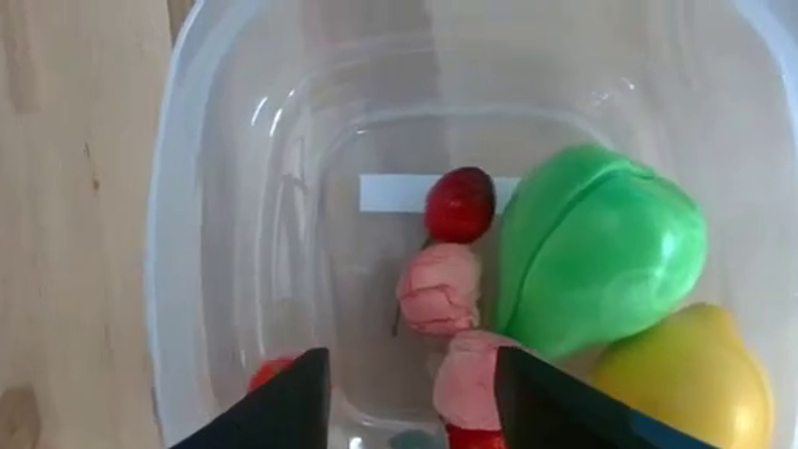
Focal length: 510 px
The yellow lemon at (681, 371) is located 6.6 cm from the end effector's fingertips.
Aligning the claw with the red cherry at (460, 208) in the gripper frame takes 1.3 cm right and 2.7 cm up.
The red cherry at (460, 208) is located 5.0 cm from the end effector's fingertips.
